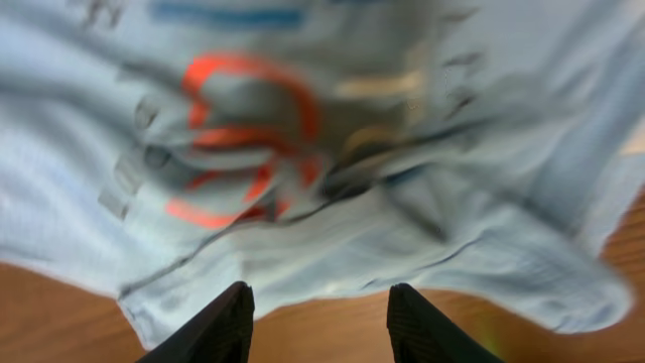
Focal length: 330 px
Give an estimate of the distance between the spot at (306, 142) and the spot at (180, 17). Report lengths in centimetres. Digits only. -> 6.6
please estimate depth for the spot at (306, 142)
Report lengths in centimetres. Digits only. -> 14.1
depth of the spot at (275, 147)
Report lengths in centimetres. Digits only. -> 14.1
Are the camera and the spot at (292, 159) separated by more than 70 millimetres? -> yes
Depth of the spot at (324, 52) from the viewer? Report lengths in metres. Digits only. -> 0.123
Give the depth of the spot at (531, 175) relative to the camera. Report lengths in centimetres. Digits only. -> 14.9
